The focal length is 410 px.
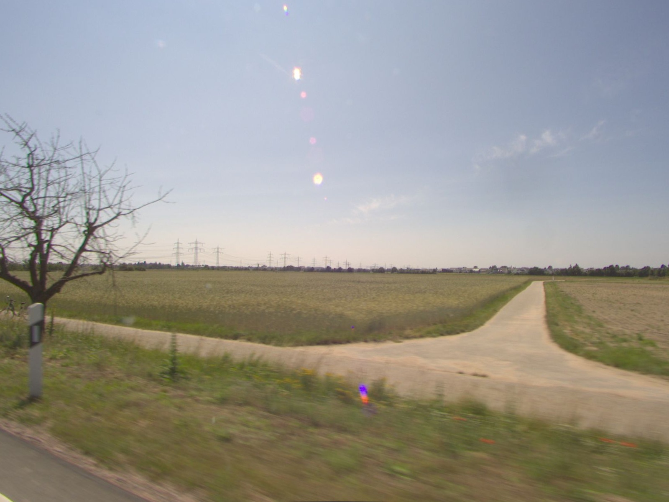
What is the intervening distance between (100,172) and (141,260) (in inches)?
110

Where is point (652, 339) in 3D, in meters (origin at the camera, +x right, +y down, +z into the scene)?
(11.37, 3.05, 14.58)

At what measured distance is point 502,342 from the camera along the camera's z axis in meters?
14.9

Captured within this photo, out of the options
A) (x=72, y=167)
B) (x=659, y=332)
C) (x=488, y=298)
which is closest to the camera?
(x=72, y=167)

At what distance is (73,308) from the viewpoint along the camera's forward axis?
23.1 m

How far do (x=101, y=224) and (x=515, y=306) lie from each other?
27.4 m

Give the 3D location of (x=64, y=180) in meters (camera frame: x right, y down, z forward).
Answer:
(-7.68, -1.93, 11.75)

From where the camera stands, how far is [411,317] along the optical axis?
1734 cm

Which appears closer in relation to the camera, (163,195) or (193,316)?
(163,195)

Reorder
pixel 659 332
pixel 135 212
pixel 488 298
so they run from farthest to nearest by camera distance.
pixel 488 298 > pixel 659 332 > pixel 135 212

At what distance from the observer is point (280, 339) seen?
47.2 ft

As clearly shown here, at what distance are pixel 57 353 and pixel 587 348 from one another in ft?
48.1

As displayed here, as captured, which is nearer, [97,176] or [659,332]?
[97,176]

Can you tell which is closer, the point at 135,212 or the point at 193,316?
the point at 135,212

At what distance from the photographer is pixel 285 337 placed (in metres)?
14.4

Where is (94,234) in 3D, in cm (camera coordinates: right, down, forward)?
(-683, -43, 1170)

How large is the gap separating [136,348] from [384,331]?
28.4ft

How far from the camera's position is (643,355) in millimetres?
12025

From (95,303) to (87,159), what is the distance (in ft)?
42.9

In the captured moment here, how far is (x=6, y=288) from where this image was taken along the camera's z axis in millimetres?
28023

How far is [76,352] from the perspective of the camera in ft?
24.3

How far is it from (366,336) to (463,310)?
8.85 metres

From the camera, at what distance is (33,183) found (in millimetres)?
10661
